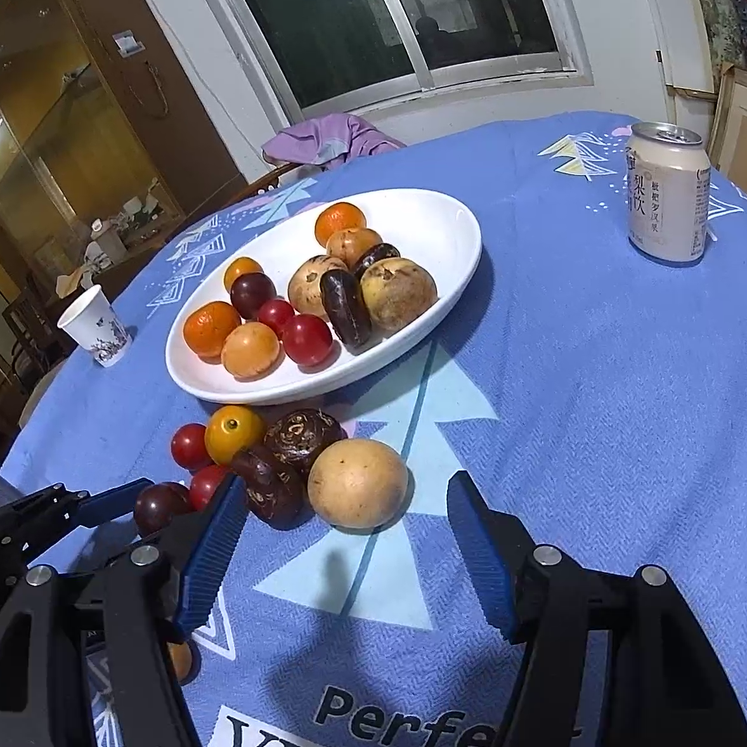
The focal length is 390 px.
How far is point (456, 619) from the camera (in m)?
0.126
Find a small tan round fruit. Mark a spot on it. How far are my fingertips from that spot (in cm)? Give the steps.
Where the fingertips would meet: at (352, 486), depth: about 12.9 cm
Small tan round fruit: at (358, 480), depth: about 15.7 cm
Forward = object depth - fingertip depth = 15.7 - 12.9 = 2.8 cm
Right of the fingertips: about 0.3 cm
Down from the fingertips: about 0.5 cm
Straight-line distance = sqrt(forward^2 + right^2 + down^2) = sqrt(2.8^2 + 0.3^2 + 0.5^2) = 2.9 cm
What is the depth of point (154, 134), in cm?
98.6
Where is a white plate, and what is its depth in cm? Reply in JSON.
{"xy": [432, 228], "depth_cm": 29.4}
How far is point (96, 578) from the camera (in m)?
0.067
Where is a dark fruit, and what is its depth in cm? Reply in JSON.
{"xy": [164, 500], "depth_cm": 18.2}
